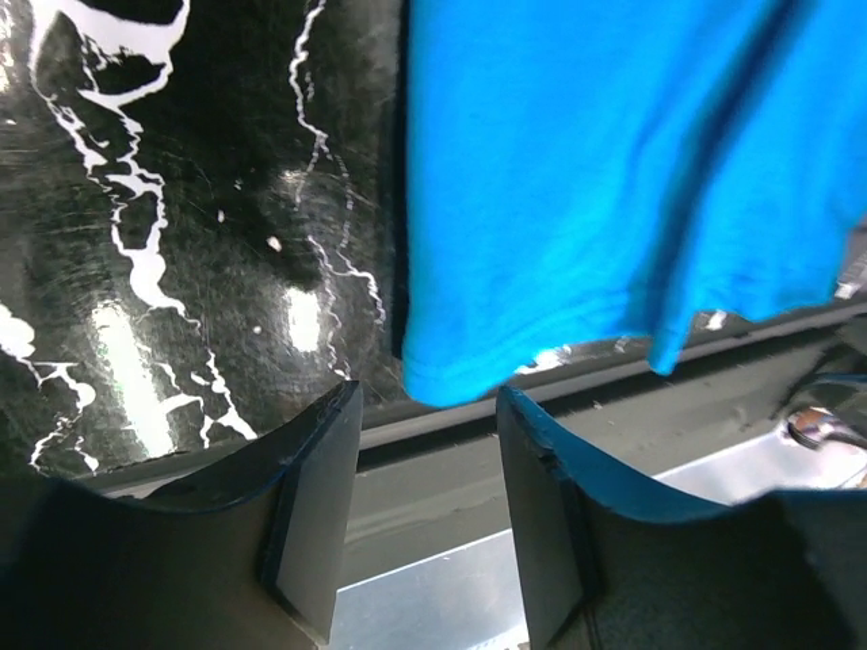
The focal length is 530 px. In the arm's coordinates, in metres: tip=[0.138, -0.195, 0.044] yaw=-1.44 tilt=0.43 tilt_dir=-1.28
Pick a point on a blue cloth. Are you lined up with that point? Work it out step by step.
Blue cloth: at (627, 165)
Spot straight below the gripper: (399, 343)
Gap right in the picture ≈ 0.079 m
Gap up in the picture ≈ 0.041 m
Picture right, in the arm's axes = (cos(yaw), sin(yaw)) = (cos(-1.44), sin(-1.44)) = (0.130, -0.991)
Picture up, in the arm's axes = (-sin(yaw), cos(yaw)) = (0.991, 0.130)
Move = gap right × picture right + gap up × picture up = 0.079 × (0.130, -0.991) + 0.041 × (0.991, 0.130) = (0.051, -0.073) m
Target = tip + move = (0.138, -0.195) + (0.051, -0.073) = (0.189, -0.268) m
Length of the move = √(0.051² + (-0.073)²) = 0.089 m
Lined up (within 0.02 m)? 0.089 ≥ 0.02, so no
